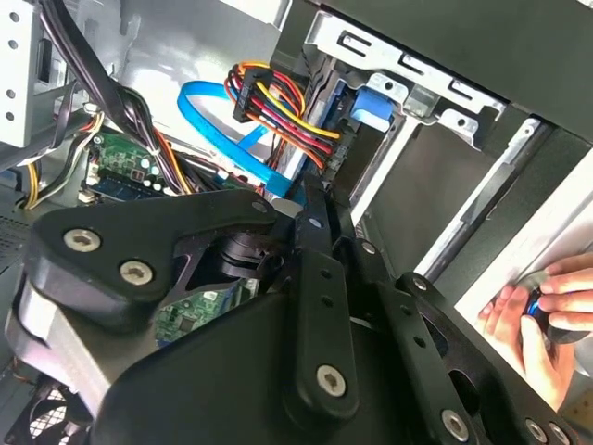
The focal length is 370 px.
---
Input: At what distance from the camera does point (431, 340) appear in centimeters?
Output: 8.6 centimeters
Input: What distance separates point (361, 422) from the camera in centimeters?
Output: 6.5 centimeters
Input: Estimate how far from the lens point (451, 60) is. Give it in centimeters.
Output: 13.2 centimeters
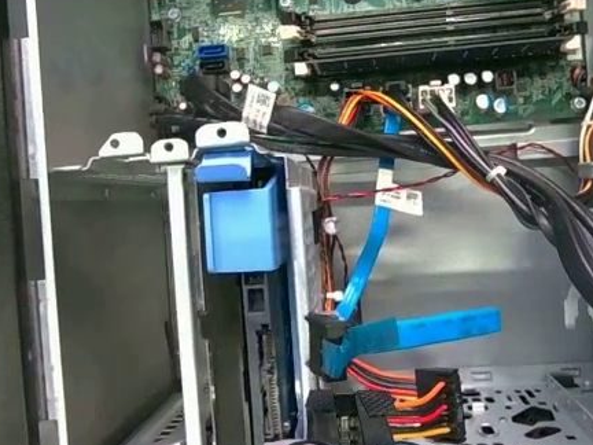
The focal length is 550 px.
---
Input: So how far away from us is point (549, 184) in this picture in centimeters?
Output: 23.9 centimeters
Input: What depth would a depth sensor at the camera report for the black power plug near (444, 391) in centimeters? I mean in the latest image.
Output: 18.7 centimeters
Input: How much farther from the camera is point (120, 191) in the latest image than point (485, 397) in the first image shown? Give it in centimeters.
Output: 18.6 centimeters
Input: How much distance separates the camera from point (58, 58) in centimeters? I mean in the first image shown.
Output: 27.2 centimeters
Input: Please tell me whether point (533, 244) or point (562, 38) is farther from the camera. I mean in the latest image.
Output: point (533, 244)
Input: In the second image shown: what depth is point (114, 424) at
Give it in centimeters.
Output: 24.2 centimeters
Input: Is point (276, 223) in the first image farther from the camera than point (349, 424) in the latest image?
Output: no
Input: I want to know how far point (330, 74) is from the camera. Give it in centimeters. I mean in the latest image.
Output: 30.3 centimeters
